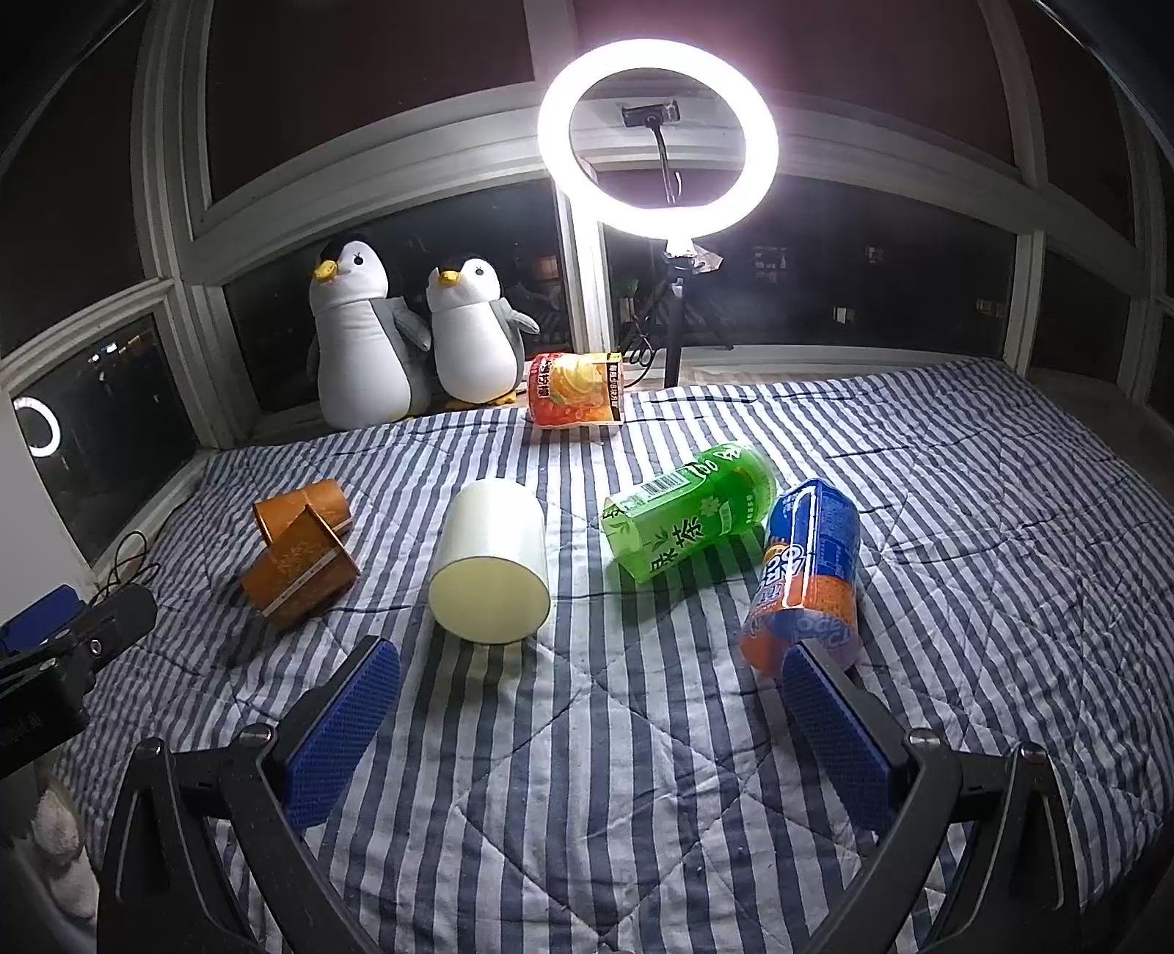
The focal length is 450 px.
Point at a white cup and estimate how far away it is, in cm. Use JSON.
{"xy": [486, 591], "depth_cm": 25.5}
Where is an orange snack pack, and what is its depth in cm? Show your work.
Pixel: (569, 389)
Endpoints: (527, 390), (622, 390)
Apparent span = 622 - 527 = 95 px
True span ≈ 9.9 cm
Depth = focal length · true span / apparent span = 450 · 9.9 / 95 = 46.9 cm
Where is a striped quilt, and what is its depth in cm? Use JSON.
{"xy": [601, 783], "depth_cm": 19.9}
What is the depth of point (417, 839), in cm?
17.3
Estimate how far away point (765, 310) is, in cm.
63.9
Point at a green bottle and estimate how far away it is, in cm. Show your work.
Pixel: (719, 494)
Endpoints: (673, 470), (710, 544)
Apparent span = √((710 - 673)² + (544 - 470)²) = 83 px
True span ≈ 5.6 cm
Depth = focal length · true span / apparent span = 450 · 5.6 / 83 = 30.4 cm
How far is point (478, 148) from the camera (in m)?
0.443
